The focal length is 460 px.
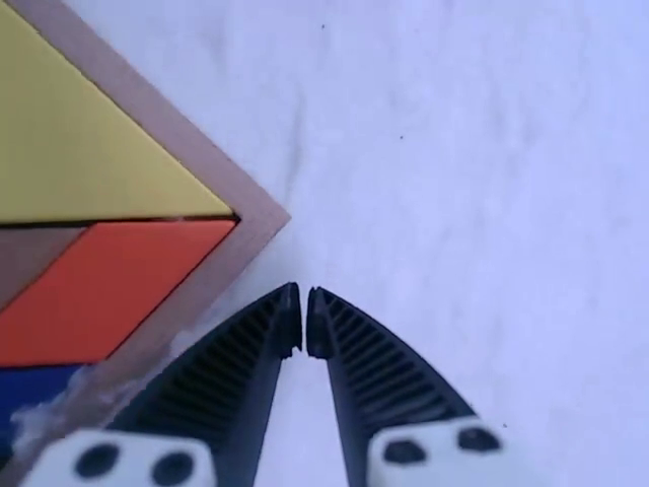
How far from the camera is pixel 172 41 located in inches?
5.07

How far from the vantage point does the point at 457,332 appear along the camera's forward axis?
0.153m

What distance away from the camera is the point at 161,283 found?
0.394 feet

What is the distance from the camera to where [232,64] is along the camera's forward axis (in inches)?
5.21

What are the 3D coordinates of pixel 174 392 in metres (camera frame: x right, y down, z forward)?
(-0.032, 0.029, 0.091)

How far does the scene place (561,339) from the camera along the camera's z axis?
163 millimetres

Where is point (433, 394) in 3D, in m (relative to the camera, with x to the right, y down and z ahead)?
(0.019, 0.030, 0.091)

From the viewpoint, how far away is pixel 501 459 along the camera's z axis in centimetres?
7.6

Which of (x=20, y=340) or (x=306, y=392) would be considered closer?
(x=20, y=340)

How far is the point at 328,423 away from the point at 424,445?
7.5 centimetres

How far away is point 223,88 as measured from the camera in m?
0.132

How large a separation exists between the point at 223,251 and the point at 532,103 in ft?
0.365

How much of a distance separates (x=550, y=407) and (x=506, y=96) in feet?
0.359

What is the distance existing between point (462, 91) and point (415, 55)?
0.063ft

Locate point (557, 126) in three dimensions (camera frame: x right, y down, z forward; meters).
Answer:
(0.075, -0.040, 0.155)

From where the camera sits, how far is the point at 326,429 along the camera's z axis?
14.7 centimetres

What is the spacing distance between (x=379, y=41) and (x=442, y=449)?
117 millimetres

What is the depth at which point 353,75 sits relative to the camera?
0.459ft

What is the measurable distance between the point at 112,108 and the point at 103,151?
0.037 feet

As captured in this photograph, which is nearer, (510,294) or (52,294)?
(52,294)
